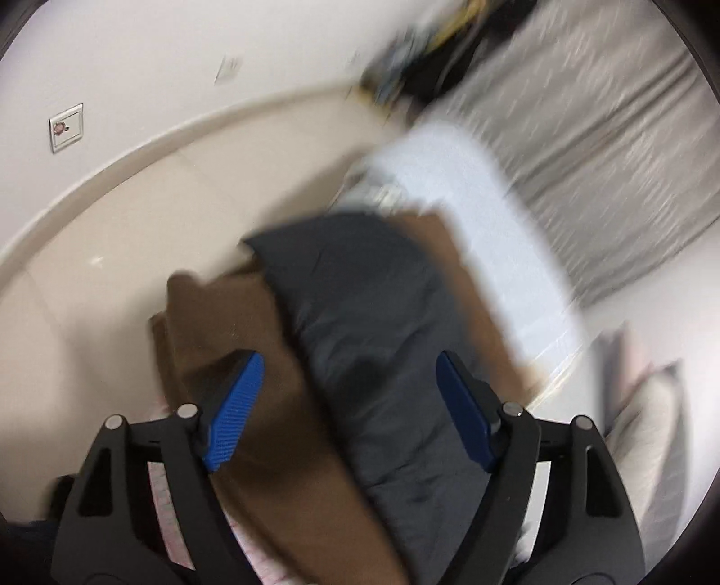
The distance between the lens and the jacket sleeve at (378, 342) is 12.8 centimeters.
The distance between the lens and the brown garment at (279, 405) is 10.2 centimeters.
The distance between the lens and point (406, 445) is 11.2 centimeters.
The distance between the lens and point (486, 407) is 6.8 centimeters.
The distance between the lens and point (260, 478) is 8.6 centimeters.
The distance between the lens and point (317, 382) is 11.0 centimeters.
